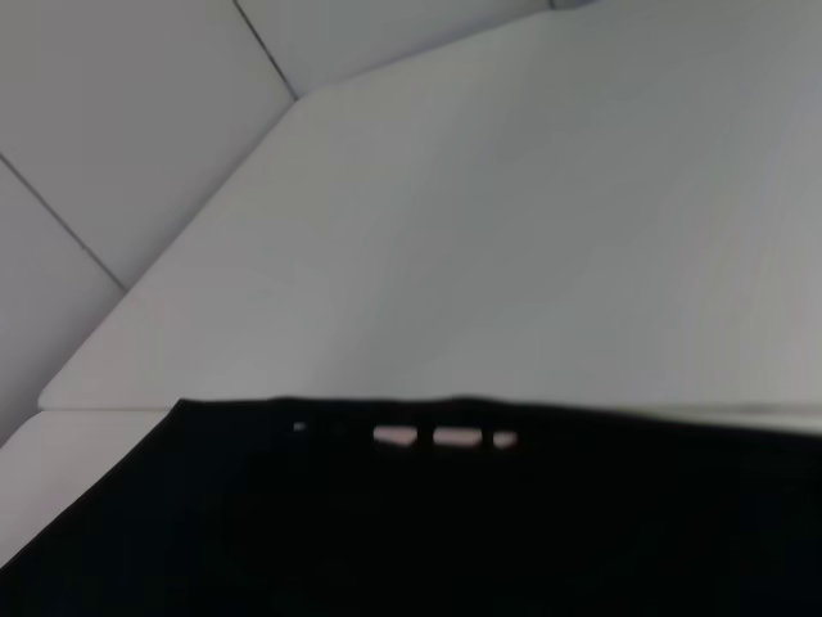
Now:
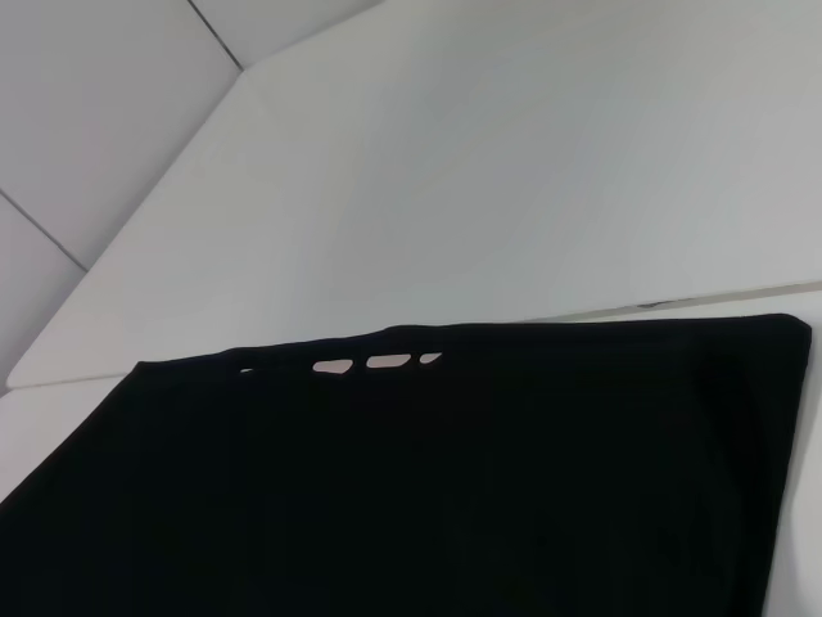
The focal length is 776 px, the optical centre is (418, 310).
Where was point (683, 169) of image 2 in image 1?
[789, 260]
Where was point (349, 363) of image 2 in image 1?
[414, 432]
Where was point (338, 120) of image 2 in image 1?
[398, 161]
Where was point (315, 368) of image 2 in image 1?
[375, 433]
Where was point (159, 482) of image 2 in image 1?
[201, 539]
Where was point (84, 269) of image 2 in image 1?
[124, 289]
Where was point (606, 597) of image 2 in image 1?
out of view
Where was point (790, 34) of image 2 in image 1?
out of view
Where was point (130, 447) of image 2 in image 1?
[170, 495]
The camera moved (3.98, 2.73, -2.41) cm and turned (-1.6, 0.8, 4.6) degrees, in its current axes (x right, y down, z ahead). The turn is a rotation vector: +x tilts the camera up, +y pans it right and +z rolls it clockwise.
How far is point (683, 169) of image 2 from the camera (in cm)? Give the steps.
Same point in image 1: (789, 260)
Lens distortion: small
With the camera's turn undone = (789, 260) rotated by (1.6, -0.8, -4.6) degrees = (771, 210)
Disparity in x = 771 - 683 = 88 px
Pixels from centre = 771 - 418 = 353 px
Depth = (focal length · move right - pixels from centre · move ahead) / disparity = (776 · 3.98 - 353 · (-2.41)) / 88 = (3088.48 - (-850.73)) / 88 = 3939.21 / 88 = 44.8 cm
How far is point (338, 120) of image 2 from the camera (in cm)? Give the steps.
Same point in image 1: (398, 161)
Lens distortion: small
With the camera's turn undone = (398, 161) rotated by (1.6, -0.8, -4.6) degrees = (374, 141)
Disparity in x = 374 - 338 = 36 px
Pixels from centre = 374 - 418 = -44 px
Depth = (focal length · move right - pixels from centre · move ahead) / disparity = (776 · 3.98 - (-44) · (-2.41)) / 36 = (3088.48 - 106.04) / 36 = 2982.44 / 36 = 82.8 cm
